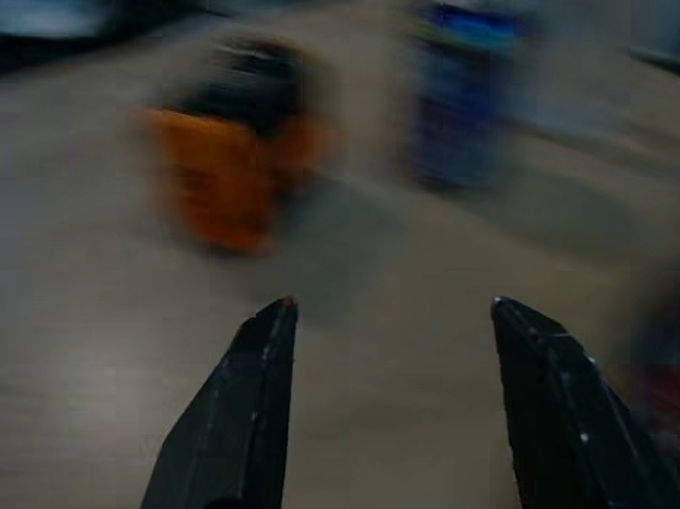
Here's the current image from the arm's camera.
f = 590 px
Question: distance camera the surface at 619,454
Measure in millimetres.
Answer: 69 millimetres

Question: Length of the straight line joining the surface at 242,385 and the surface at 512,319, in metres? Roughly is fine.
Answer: 0.05 metres

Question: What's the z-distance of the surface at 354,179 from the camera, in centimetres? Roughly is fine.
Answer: 32 centimetres

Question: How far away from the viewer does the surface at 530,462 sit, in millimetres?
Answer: 86 millimetres

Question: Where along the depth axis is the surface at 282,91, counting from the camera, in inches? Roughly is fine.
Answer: 10 inches

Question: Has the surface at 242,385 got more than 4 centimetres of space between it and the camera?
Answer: yes

